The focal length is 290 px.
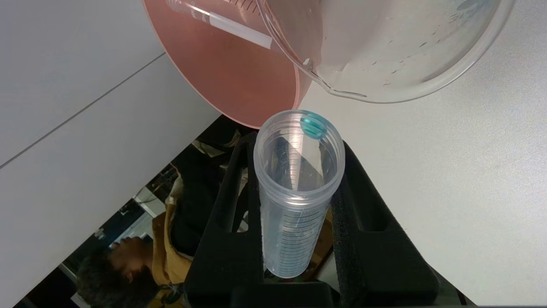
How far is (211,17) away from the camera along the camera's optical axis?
0.216 m

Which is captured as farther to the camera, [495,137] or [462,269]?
[462,269]

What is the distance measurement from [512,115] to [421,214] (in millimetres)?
160

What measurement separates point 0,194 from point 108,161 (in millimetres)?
160

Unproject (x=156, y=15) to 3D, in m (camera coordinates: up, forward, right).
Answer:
(0.114, 0.235, -0.097)

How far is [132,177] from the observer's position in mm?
600

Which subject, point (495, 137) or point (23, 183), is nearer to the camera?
point (495, 137)

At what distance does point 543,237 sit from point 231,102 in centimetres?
28.4

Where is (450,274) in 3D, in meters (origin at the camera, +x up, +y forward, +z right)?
(-0.152, 0.368, 0.223)

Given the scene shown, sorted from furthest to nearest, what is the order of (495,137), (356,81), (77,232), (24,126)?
(77,232) > (24,126) > (495,137) > (356,81)

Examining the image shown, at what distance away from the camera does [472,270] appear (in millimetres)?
331

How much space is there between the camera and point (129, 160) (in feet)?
1.777

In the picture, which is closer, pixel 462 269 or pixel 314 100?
pixel 314 100

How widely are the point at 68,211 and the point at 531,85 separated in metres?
0.595

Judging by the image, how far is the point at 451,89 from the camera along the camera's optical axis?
20.1cm

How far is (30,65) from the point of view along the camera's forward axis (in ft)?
0.837

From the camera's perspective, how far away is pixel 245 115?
258 mm

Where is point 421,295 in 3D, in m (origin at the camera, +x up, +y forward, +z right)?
(-0.031, 0.064, 0.032)

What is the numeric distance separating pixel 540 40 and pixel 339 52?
0.124 metres

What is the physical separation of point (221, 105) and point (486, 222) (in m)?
0.266

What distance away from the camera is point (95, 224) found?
0.599m

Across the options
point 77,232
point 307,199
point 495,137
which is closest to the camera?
point 307,199

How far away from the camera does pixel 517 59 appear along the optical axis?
0.539 feet
